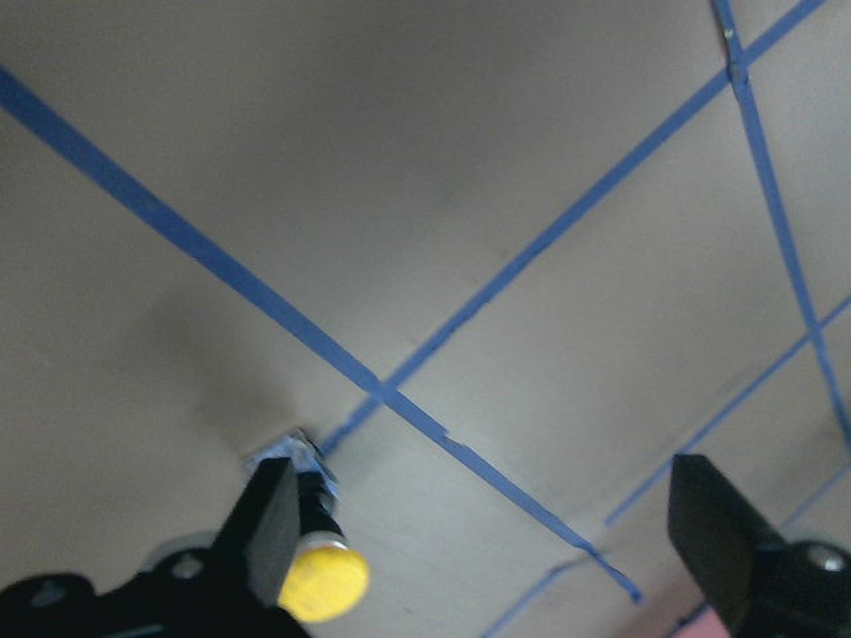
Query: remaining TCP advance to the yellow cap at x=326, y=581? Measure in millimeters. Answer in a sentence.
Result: The forward offset of the yellow cap at x=326, y=581 from the gripper's fingertips along the gripper's axis is 73 mm.
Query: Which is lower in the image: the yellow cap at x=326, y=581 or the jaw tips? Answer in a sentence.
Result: The yellow cap at x=326, y=581 is lower in the image.
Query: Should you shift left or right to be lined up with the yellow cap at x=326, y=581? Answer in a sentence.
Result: In this image, the yellow cap at x=326, y=581 sits on the gripper's left.
